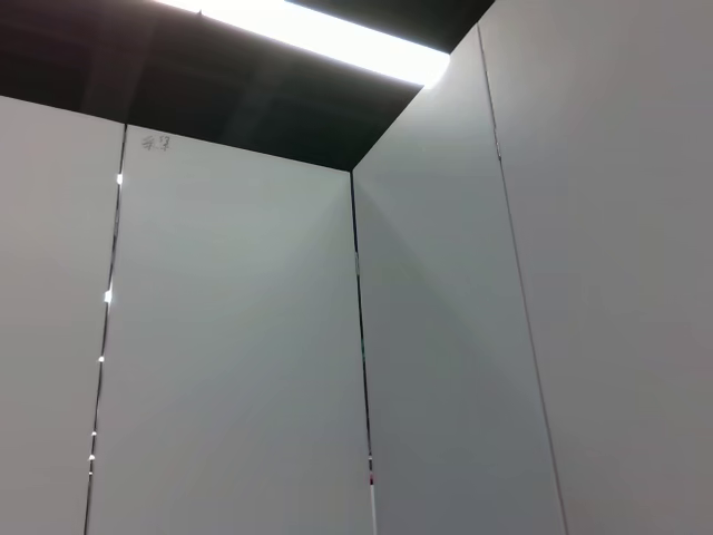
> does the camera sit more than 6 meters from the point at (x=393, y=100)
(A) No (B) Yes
A
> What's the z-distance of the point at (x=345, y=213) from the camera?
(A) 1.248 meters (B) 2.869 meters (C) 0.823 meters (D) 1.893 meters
A
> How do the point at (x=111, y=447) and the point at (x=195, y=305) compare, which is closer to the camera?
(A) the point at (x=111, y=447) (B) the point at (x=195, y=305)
A
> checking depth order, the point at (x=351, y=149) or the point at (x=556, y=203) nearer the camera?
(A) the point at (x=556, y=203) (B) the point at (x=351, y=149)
A
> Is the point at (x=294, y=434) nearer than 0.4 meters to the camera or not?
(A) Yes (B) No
B
